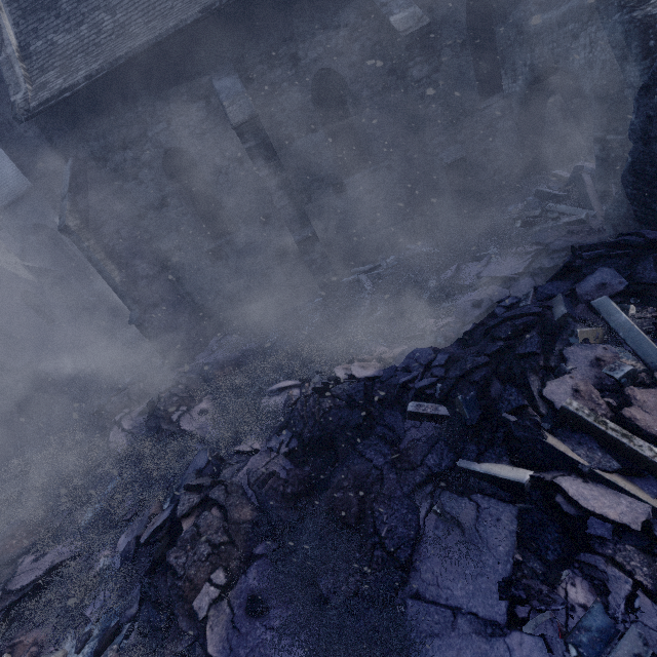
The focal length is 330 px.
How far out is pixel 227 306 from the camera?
10.6 meters

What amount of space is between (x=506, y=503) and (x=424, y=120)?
855 cm

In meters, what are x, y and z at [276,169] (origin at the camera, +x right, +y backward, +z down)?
(-1.26, -8.00, -3.86)

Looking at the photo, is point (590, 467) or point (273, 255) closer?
point (590, 467)

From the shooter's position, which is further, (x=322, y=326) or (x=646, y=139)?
(x=322, y=326)

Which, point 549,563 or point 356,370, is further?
point 356,370

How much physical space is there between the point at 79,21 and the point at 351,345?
9.79 m

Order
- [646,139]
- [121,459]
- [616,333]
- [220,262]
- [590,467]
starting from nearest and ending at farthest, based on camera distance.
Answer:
[590,467] < [616,333] < [646,139] < [121,459] < [220,262]

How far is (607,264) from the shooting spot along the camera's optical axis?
16.7ft

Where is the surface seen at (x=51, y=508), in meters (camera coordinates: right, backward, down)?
(-5.97, -7.09, 3.89)

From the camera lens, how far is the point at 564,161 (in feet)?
33.6

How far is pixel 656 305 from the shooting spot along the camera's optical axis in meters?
4.75

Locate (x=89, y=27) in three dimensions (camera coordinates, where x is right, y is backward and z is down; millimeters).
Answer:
(-5506, -7578, -6951)

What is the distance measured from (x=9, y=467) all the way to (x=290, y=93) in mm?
14053

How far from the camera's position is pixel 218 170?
886 centimetres

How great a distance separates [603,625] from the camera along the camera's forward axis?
269cm

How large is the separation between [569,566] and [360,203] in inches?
359

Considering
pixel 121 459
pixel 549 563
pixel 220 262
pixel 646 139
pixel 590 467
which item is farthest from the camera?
pixel 220 262

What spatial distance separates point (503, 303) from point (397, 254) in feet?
17.9

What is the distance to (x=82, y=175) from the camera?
8.19 metres

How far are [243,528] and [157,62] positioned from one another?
32.5 feet

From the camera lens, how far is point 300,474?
475 centimetres

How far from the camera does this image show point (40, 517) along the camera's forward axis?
6.86 meters
